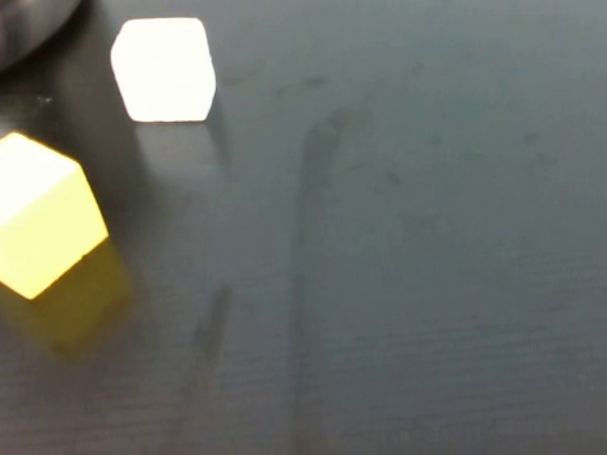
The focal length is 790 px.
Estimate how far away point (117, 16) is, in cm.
45.3
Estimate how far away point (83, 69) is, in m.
0.415
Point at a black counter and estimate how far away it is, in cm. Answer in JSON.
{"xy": [508, 89], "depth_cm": 39.2}
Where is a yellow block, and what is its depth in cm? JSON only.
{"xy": [37, 212], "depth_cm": 29.0}
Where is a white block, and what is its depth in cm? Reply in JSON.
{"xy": [165, 68], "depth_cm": 36.1}
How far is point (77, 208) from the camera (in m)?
0.307
